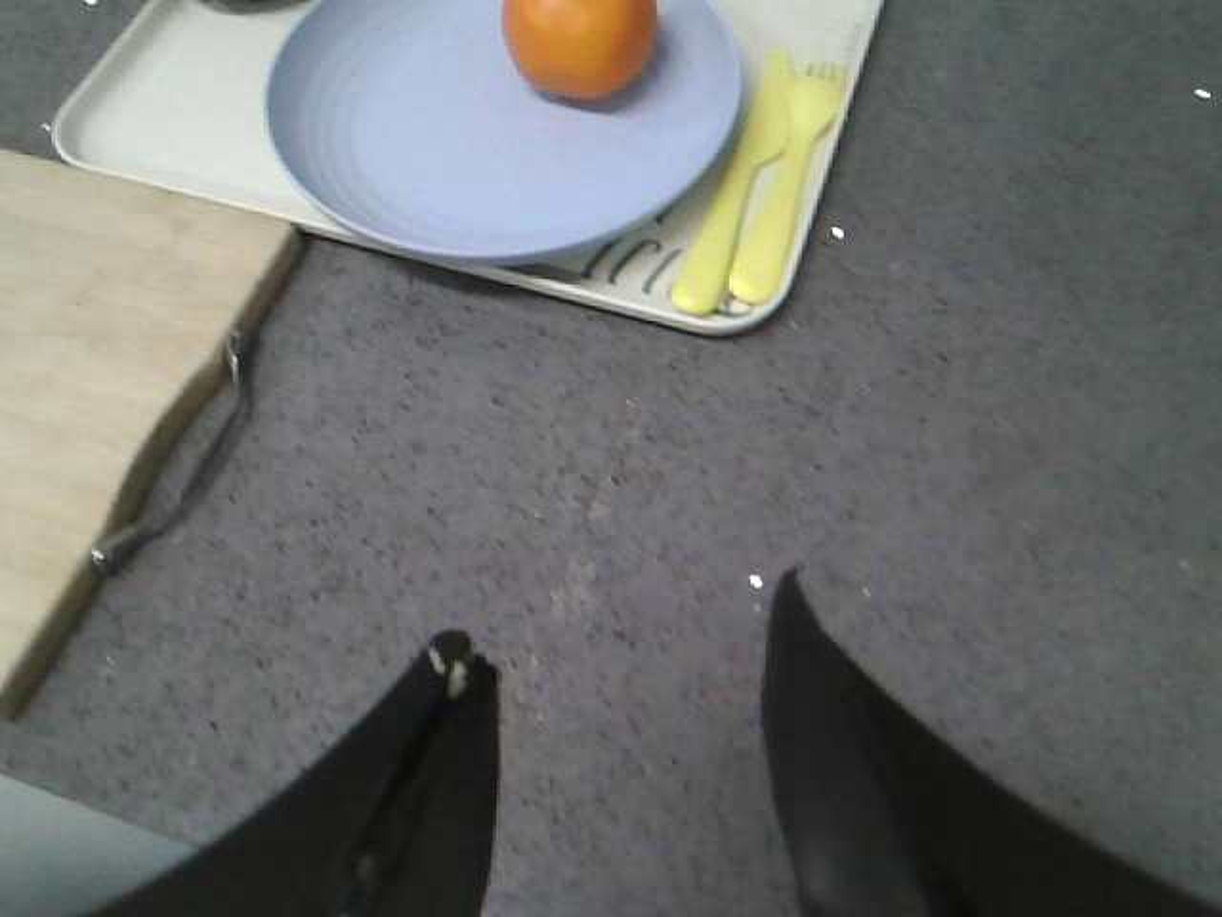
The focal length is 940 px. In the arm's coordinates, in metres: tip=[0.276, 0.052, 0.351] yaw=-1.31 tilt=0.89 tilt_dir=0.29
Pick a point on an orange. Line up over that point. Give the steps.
Orange: pixel (579, 48)
Going straight down, the gripper lands at: (662, 882)
Error right in the picture ≈ -0.022 m
Error up in the picture ≈ 0.334 m
Picture right, in the arm's axes = (cos(yaw), sin(yaw)) = (cos(-1.31), sin(-1.31)) = (0.258, -0.966)
Picture up, in the arm's axes = (-sin(yaw), cos(yaw)) = (0.966, 0.258)
Move = error right × picture right + error up × picture up = -0.022 × (0.258, -0.966) + 0.334 × (0.966, 0.258) = (0.317, 0.107) m
New position = tip + move = (0.276, 0.052) + (0.317, 0.107) = (0.593, 0.159) m
Length of the move = √(0.317² + 0.107²) = 0.335 m
Already lined up (within 0.02 m)? 0.335 ≥ 0.02, so no
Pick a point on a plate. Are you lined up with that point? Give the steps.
Plate: pixel (409, 125)
Going straight down, the gripper lands at: (662, 882)
Error right in the picture ≈ -0.112 m
Error up in the picture ≈ 0.345 m
Picture right, in the arm's axes = (cos(yaw), sin(yaw)) = (cos(-1.31), sin(-1.31)) = (0.258, -0.966)
Picture up, in the arm's axes = (-sin(yaw), cos(yaw)) = (0.966, 0.258)
Move = error right × picture right + error up × picture up = -0.112 × (0.258, -0.966) + 0.345 × (0.966, 0.258) = (0.304, 0.197) m
New position = tip + move = (0.276, 0.052) + (0.304, 0.197) = (0.580, 0.249) m
Length of the move = √(0.304² + 0.197²) = 0.362 m
Lined up (within 0.02 m)? 0.362 ≥ 0.02, so no
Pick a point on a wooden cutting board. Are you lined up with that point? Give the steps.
Wooden cutting board: pixel (128, 281)
Going straight down, the gripper lands at: (662, 882)
Error right in the picture ≈ -0.226 m
Error up in the picture ≈ 0.244 m
Picture right, in the arm's axes = (cos(yaw), sin(yaw)) = (cos(-1.31), sin(-1.31)) = (0.258, -0.966)
Picture up, in the arm's axes = (-sin(yaw), cos(yaw)) = (0.966, 0.258)
Move = error right × picture right + error up × picture up = -0.226 × (0.258, -0.966) + 0.244 × (0.966, 0.258) = (0.177, 0.281) m
New position = tip + move = (0.276, 0.052) + (0.177, 0.281) = (0.453, 0.333) m
Length of the move = √(0.177² + 0.281²) = 0.332 m
Lined up (within 0.02 m)? 0.332 ≥ 0.02, so no
